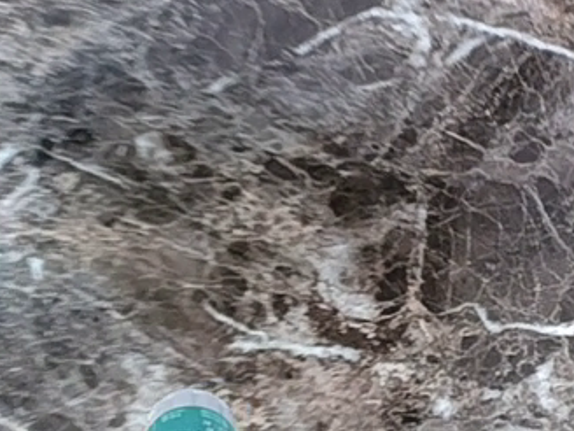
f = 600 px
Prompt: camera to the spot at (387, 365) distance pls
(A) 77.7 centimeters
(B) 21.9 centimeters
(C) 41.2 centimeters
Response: (B) 21.9 centimeters

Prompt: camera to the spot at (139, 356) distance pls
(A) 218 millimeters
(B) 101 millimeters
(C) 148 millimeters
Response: (A) 218 millimeters

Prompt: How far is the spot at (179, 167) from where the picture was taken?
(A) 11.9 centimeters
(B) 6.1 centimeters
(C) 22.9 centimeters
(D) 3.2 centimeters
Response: (C) 22.9 centimeters

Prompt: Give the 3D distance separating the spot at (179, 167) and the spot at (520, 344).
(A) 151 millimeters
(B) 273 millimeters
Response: (A) 151 millimeters

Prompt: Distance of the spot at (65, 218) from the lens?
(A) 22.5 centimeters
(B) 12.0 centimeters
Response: (A) 22.5 centimeters

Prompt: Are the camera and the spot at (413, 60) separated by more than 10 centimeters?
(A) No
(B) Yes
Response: (B) Yes

